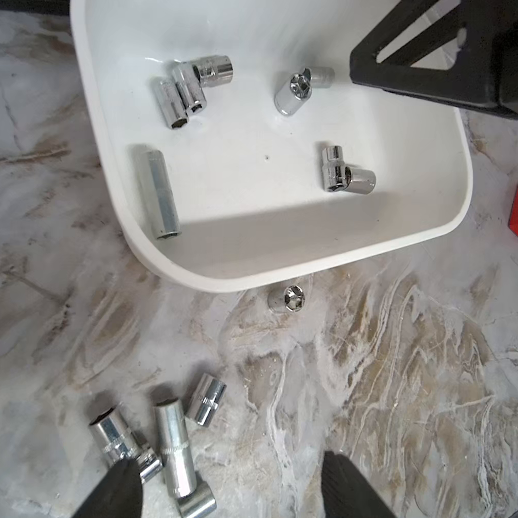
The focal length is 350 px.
How far is the lone socket at (286,298) in front of your fingers, counting only the gripper's forward direction in cm? Reply in plain English. -> Measured along the approach axis, the fingertips are short of the lone socket at (286,298) by 13.4 centimetres.
The lone socket at (286,298) sits on which side of the fingers, left or right? Reply in plain English. -> To center on the lone socket at (286,298), the arm must translate right.
